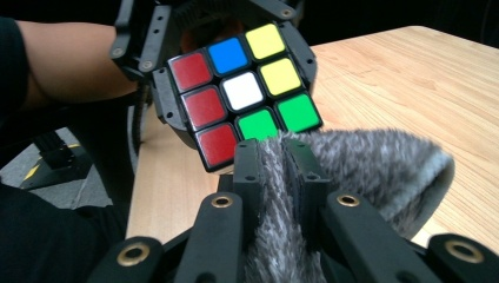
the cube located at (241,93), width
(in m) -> About 0.016 m across.
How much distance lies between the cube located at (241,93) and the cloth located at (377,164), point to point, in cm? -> roughly 6.9 cm
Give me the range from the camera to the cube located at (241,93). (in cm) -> Depth: 12.4 cm.
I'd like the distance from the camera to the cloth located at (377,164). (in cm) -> 8.1 cm or so.
